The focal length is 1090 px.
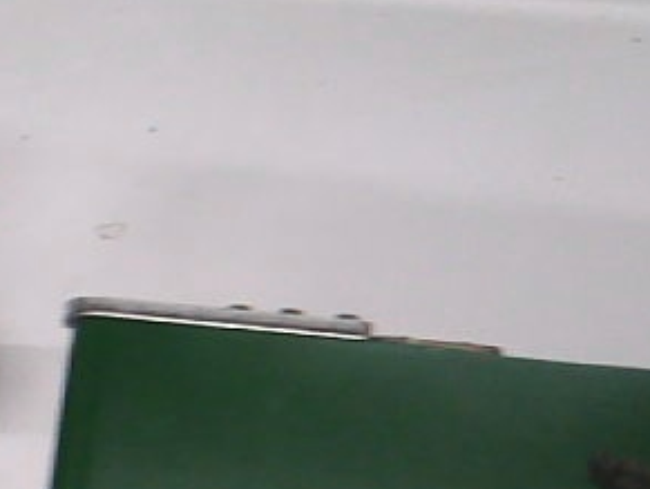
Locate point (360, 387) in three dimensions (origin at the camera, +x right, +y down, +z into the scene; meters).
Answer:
(0.009, 0.036, 0.274)

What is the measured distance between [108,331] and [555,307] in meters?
0.150

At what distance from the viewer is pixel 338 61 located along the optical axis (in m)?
0.390

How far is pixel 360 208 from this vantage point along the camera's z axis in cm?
36.6

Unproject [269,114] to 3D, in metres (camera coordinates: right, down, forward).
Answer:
(-0.019, -0.045, 0.380)

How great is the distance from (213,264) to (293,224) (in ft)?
0.099

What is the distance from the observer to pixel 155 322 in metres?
0.277

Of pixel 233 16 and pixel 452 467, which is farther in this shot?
pixel 233 16

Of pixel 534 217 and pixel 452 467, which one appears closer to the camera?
pixel 452 467

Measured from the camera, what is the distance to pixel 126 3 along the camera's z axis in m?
0.397

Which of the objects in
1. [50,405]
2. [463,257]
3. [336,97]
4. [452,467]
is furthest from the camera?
[336,97]

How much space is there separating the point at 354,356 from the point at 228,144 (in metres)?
0.124

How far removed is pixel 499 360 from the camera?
27.7 cm

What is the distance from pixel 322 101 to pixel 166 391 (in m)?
0.146

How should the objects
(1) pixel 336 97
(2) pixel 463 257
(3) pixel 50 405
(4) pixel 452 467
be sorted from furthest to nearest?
(1) pixel 336 97
(2) pixel 463 257
(3) pixel 50 405
(4) pixel 452 467

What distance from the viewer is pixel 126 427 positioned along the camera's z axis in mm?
268

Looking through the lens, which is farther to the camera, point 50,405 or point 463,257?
point 463,257

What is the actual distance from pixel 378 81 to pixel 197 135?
66 mm

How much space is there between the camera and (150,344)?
0.276m

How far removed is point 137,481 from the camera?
26.3cm

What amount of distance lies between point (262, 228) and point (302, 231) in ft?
0.044

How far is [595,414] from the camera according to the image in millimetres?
272

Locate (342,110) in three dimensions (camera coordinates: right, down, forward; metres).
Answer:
(0.006, -0.046, 0.382)
